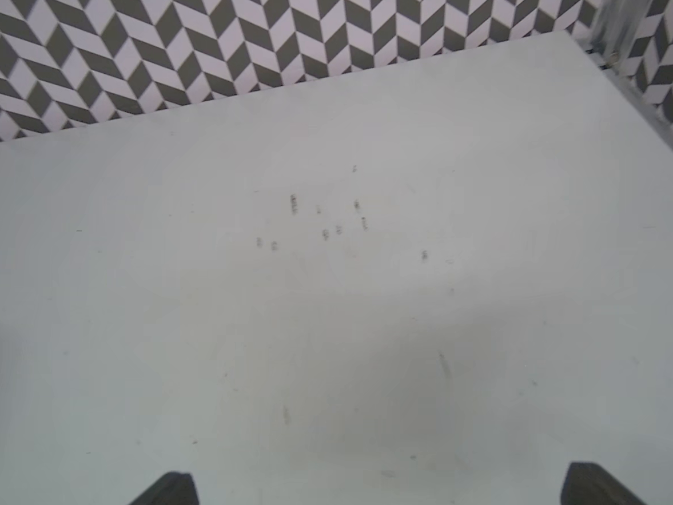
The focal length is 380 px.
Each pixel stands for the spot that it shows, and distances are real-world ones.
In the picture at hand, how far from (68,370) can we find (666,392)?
35.7cm

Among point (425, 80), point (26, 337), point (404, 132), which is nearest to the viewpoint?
point (26, 337)

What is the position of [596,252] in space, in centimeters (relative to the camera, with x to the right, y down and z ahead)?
(17.7, 0.0, 26.1)

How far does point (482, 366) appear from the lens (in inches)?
8.85

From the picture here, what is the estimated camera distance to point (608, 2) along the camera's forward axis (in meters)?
0.403

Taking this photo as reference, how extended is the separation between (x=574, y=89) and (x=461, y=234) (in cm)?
20.2

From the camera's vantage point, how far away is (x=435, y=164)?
32.0 cm

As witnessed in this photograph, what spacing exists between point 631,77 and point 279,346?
46.9 centimetres

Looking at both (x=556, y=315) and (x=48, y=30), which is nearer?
(x=556, y=315)

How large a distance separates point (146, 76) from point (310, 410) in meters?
0.365

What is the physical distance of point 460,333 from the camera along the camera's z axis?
23.8 cm

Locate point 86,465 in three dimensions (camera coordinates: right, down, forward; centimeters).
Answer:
(-14.1, 11.2, 21.6)

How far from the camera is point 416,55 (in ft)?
1.394

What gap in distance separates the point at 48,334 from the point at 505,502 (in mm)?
299

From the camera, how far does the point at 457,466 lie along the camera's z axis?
0.646ft

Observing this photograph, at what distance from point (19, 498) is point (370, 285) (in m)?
0.230

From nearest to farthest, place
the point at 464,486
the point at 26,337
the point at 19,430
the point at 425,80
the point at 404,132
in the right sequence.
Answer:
the point at 464,486, the point at 19,430, the point at 26,337, the point at 404,132, the point at 425,80

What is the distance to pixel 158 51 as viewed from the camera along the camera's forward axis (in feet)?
1.274

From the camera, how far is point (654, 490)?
0.185 m

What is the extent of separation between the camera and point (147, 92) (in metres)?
0.415

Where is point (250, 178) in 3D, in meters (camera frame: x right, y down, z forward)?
(-0.075, -0.060, 0.336)

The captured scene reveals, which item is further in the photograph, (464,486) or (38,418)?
(38,418)

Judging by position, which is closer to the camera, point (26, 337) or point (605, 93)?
point (26, 337)
